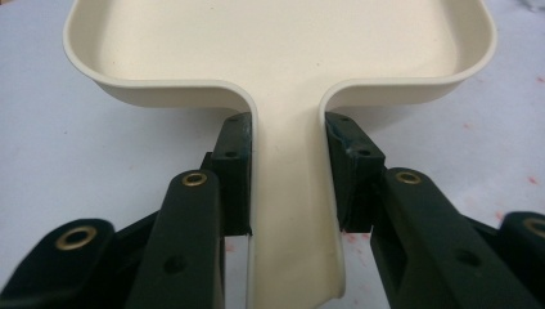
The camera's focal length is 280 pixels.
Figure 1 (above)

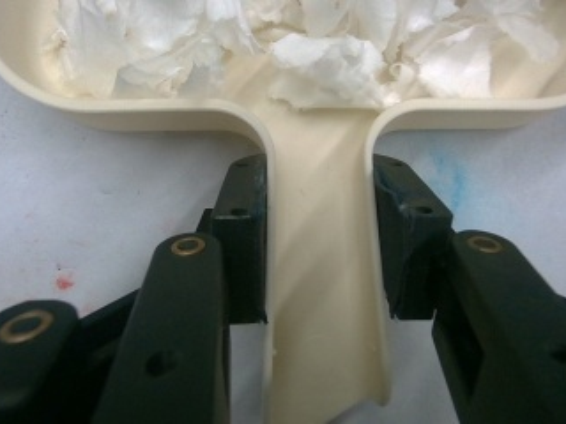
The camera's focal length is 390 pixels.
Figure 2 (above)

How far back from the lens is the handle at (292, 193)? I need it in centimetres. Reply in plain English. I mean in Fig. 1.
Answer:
9.8 centimeters.
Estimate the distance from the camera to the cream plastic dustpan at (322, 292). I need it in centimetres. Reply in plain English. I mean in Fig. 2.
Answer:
Maybe 9.3 centimeters.
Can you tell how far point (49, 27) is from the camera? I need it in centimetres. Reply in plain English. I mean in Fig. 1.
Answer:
It's roughly 24.5 centimeters from the lens.
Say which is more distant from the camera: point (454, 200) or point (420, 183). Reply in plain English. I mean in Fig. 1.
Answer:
I think point (454, 200).
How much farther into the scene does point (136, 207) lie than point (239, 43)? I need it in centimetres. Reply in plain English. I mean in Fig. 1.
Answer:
Point (136, 207) is 3.9 centimeters farther back.
